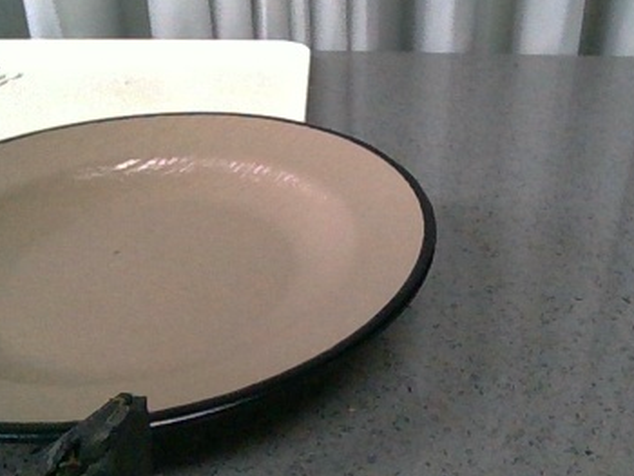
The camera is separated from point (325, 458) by 23.3 centimeters.
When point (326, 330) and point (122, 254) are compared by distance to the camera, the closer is point (326, 330).
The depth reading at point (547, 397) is 25.5 centimeters.
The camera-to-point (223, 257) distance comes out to 31.5 centimeters.
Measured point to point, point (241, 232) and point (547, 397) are 15.1 centimeters apart.
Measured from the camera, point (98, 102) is 54.4 centimeters away.
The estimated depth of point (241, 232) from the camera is 32.8 centimeters.
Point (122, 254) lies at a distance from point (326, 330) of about 13.0 centimeters.
